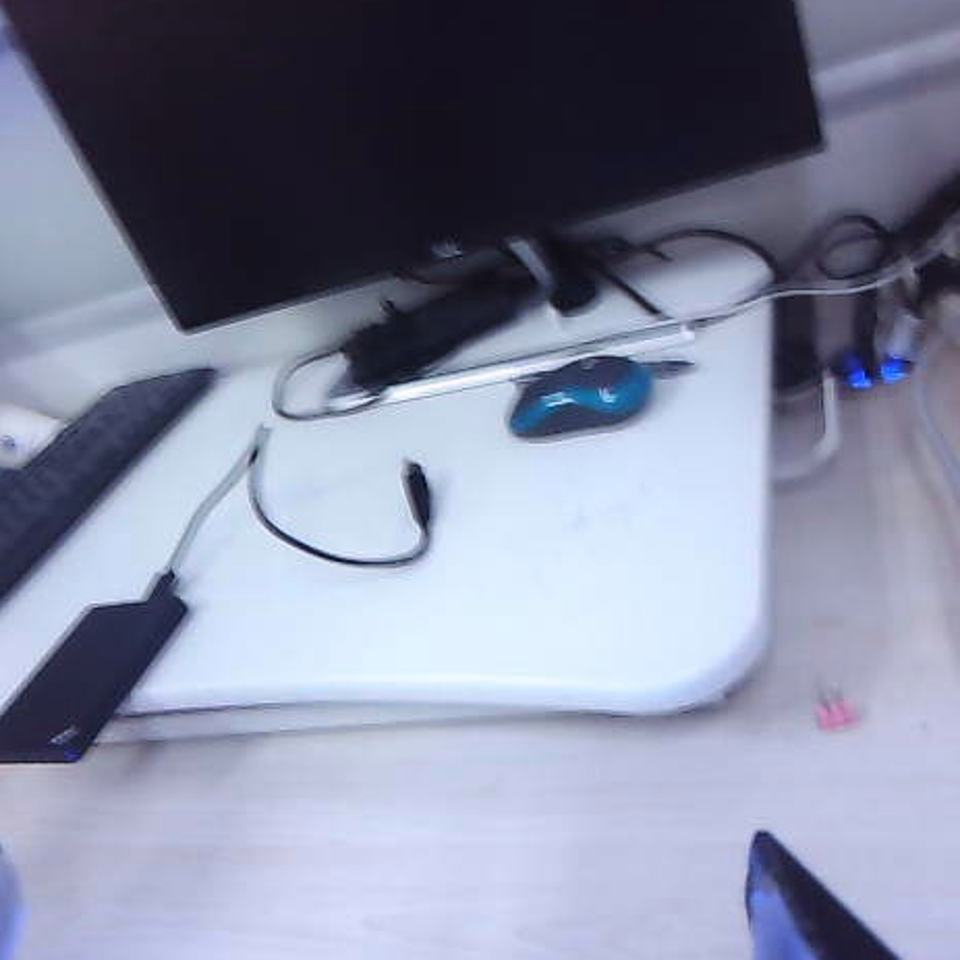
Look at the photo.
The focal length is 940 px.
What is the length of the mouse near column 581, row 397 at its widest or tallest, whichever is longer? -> close to 9.0 centimetres
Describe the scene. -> A dark monitor stands at the back of a white raised board on a pale wood-grain desk. A mouse, cables and a flat black device with a cord are on or near the board, with part of a black keyboard at the left. More cables and some blue lights are on the right, and a dark pointed gripper tip shows at the bottom.
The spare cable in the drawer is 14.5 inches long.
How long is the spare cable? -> 14.5 inches
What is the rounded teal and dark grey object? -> A computer mouse
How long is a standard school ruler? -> About 30 cm (12 inches)
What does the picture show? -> A blurry, tilted view of a computer desk with a monitor, keyboard, mouse and cables.
